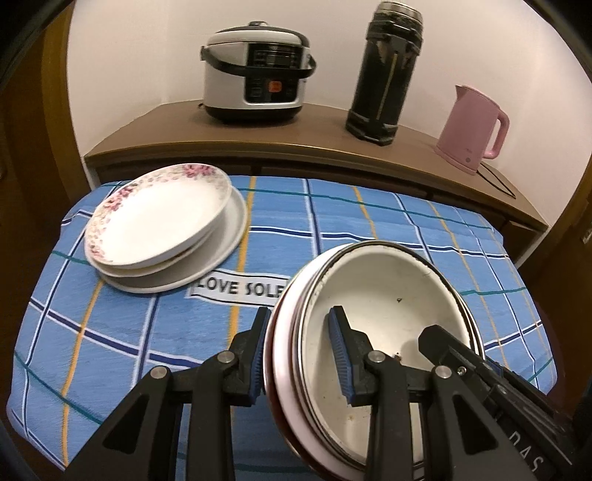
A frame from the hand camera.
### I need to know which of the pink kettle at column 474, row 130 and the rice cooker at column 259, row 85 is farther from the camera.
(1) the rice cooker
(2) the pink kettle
(2)

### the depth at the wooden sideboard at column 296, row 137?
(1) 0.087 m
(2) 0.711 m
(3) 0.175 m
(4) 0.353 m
(4)

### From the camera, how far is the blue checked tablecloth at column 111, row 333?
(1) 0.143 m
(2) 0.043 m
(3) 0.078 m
(1)

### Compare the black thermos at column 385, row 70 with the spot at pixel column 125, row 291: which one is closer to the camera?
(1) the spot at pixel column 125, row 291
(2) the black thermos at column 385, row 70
(1)

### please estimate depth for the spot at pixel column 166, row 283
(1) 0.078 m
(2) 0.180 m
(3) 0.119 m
(2)

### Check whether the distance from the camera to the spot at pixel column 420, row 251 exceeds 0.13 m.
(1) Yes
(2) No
(1)

